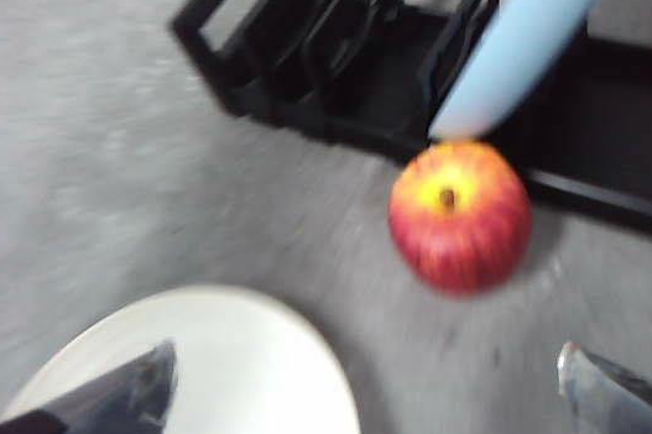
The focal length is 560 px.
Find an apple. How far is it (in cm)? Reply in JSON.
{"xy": [459, 214], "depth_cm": 24.9}
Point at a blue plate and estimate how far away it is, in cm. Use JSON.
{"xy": [525, 31], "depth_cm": 19.0}
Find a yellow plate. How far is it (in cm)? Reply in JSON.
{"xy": [202, 416], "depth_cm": 29.8}
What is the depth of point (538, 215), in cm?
30.9
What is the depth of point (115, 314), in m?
0.31
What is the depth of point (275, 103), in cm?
36.2
